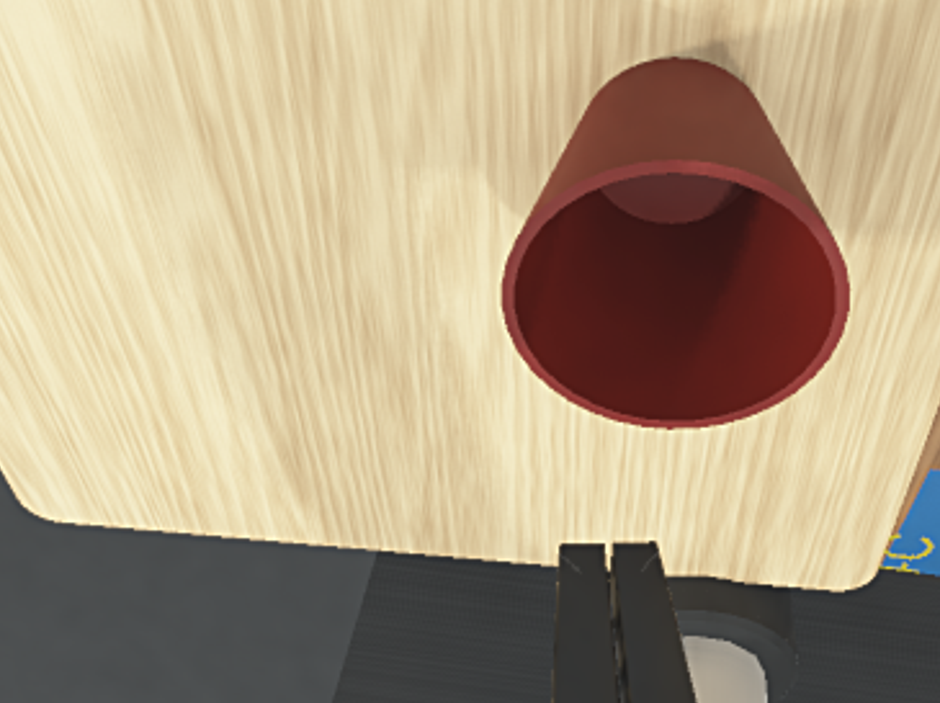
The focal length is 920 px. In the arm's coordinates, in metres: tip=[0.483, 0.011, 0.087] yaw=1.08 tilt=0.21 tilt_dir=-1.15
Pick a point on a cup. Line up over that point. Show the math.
Cup: pixel (676, 258)
Where the gripper would land: (635, 153)
Gap right in the image ~ 0.014 m
Gap up in the image ~ -0.026 m
Image right, in the arm's axes = (cos(yaw), sin(yaw)) = (cos(1.08), sin(1.08)) = (0.471, 0.882)
Image up, in the arm's axes = (-sin(yaw), cos(yaw)) = (-0.882, 0.471)
Move = gap right * image right + gap up * image up = 0.014 * (0.471, 0.882) + (-0.026) * (-0.882, 0.471) = (0.030, 0.000) m
Goal = tip + move = (0.483, 0.011) + (0.030, 0.000) = (0.513, 0.011) m
Distance to move = sqrt(0.030**2 + 0.000**2) = 0.030 m
Lined up to begin with (within 0.02 m)? 0.030 >= 0.02, so no
